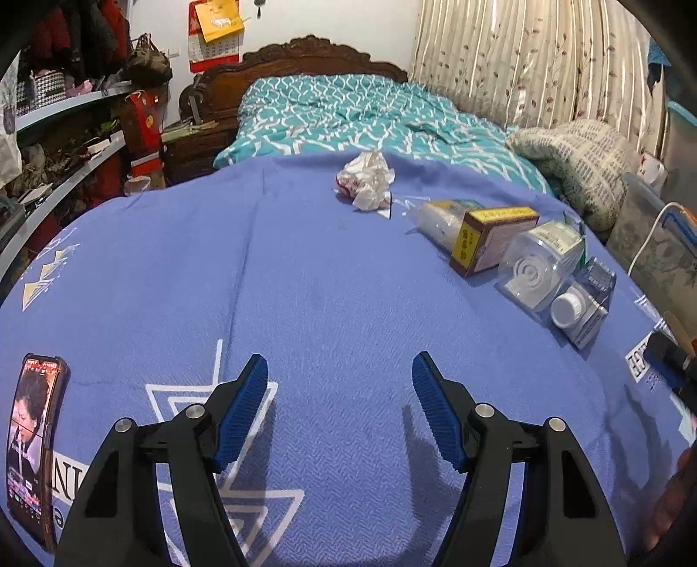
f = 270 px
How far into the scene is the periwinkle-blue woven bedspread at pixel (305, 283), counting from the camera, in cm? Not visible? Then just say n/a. From where the picture was taken, the periwinkle-blue woven bedspread at pixel (305, 283) is about 20.9 centimeters away.
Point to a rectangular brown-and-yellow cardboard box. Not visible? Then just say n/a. (492, 239)
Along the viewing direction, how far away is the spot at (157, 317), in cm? The camera is separated from the spot at (157, 317) by 17.0 centimeters.
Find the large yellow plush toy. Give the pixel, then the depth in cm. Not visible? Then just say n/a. n/a
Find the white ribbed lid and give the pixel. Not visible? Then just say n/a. (568, 309)
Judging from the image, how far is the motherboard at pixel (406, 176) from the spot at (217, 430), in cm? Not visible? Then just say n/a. n/a
